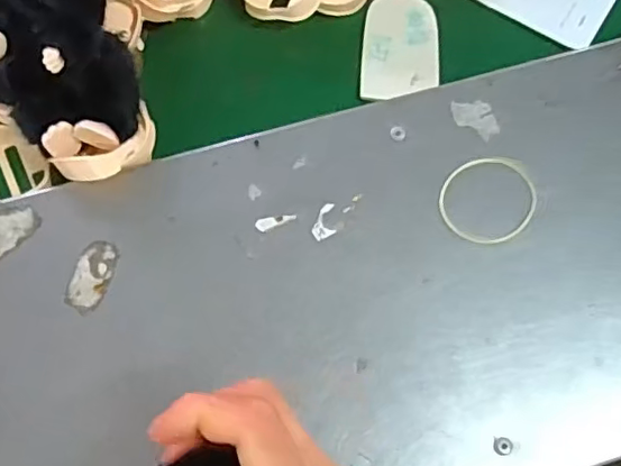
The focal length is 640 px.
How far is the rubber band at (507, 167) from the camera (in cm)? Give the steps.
Edge pixels: (437, 202), (537, 202)
Physical size ≈ 6.0 cm
Apparent size = 537 - 437 = 100 px
Distance from the camera = focal length × physical size / apparent size = 640 × 6.0 / 100 = 38.4 cm
